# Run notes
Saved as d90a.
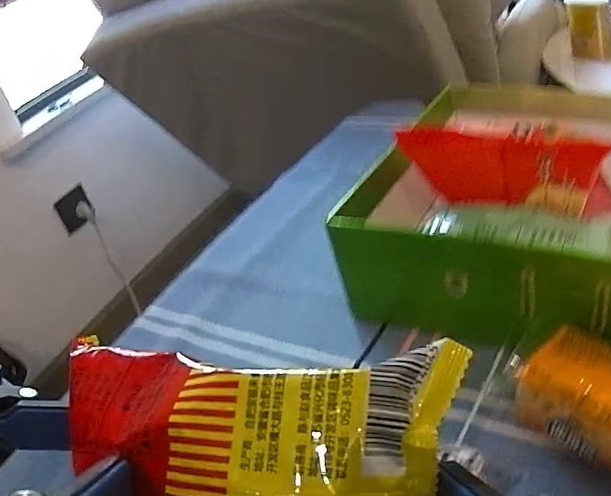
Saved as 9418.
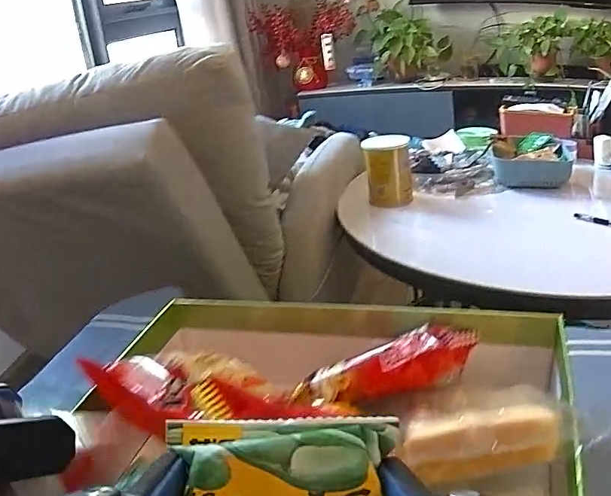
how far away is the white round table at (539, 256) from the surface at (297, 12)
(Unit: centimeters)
203.9 cm

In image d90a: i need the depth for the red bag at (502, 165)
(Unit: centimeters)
31.1 cm

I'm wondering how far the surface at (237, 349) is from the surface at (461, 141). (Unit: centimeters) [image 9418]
94.3 cm

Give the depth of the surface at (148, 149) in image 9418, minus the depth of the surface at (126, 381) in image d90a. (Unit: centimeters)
40.0 cm

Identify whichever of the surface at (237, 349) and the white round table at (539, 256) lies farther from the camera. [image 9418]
the white round table at (539, 256)

